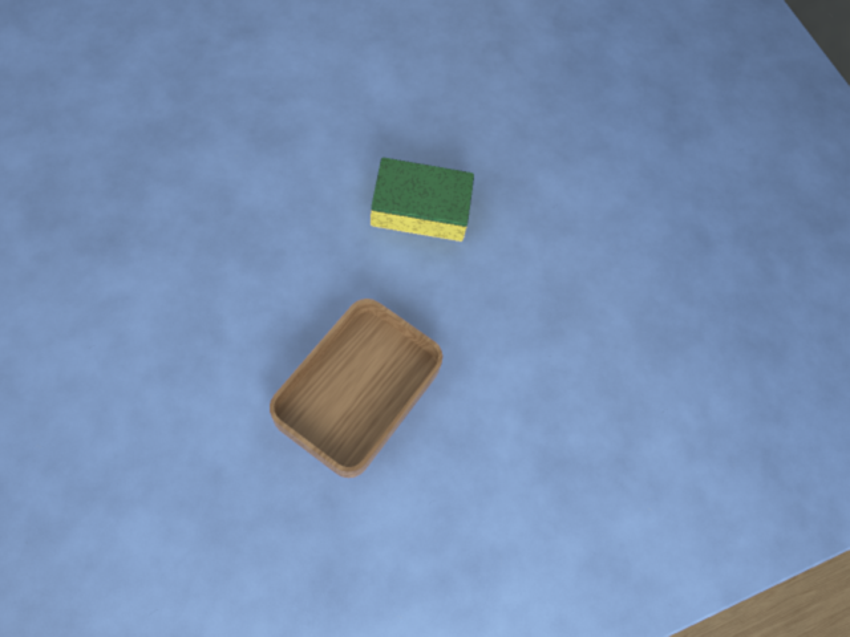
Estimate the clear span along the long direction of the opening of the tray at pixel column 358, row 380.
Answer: 12.4cm
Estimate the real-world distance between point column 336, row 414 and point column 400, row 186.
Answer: 21.2cm
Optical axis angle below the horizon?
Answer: 66 deg
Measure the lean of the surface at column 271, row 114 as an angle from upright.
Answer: 90 deg
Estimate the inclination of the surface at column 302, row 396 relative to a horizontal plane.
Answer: 0 deg
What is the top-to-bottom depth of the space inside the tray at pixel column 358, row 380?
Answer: 2.1cm
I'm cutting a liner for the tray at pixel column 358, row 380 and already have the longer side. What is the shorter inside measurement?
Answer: 8.4cm
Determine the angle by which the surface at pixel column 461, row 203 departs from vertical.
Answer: 90 deg
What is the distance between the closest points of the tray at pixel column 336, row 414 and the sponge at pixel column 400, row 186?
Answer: 8.4cm
